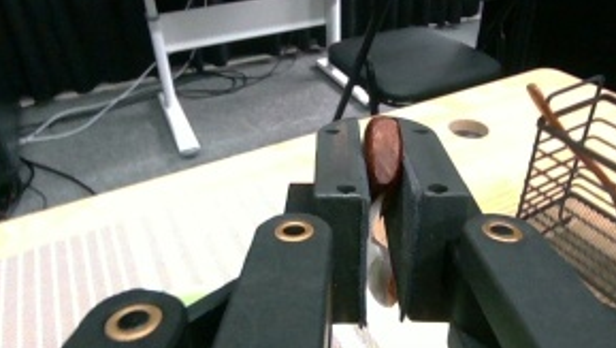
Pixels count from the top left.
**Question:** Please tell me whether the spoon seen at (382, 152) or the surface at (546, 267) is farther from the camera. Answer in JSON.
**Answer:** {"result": "spoon seen at (382, 152)"}

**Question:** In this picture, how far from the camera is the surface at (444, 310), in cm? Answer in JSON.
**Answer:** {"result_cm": 8.5}

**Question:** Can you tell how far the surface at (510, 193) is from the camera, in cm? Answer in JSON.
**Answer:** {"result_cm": 46.3}

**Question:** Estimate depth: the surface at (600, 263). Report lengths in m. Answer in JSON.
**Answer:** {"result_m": 0.379}

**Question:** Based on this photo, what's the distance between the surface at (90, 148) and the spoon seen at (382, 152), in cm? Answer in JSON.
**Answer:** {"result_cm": 182.2}

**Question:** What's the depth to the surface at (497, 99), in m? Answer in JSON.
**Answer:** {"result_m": 0.628}

